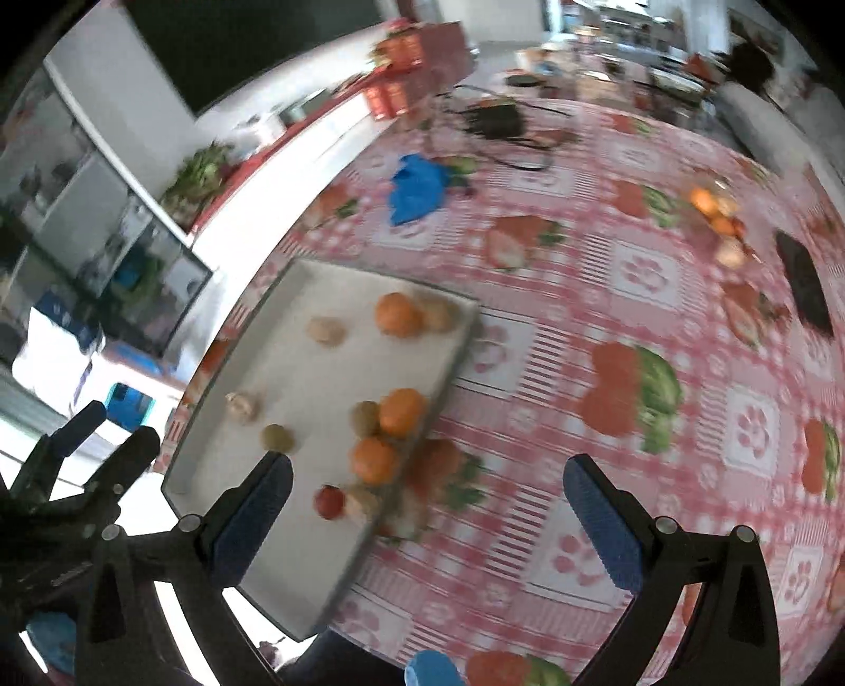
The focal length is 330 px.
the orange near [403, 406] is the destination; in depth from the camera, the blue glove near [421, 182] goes closer
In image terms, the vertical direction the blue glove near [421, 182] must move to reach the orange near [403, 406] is down.
